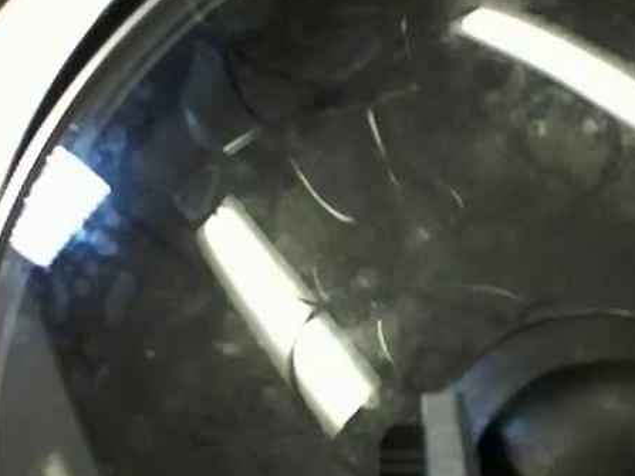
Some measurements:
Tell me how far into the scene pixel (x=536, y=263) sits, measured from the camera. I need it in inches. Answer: 8.3 inches, roughly.
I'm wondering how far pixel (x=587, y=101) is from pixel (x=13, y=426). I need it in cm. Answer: Around 13.7 centimetres, point to point.
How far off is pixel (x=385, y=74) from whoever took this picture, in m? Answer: Approximately 0.223 metres.
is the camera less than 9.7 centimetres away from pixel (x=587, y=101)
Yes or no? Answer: No
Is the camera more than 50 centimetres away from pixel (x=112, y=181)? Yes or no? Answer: No
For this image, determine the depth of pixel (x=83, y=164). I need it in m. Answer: I'd estimate 0.224 metres.
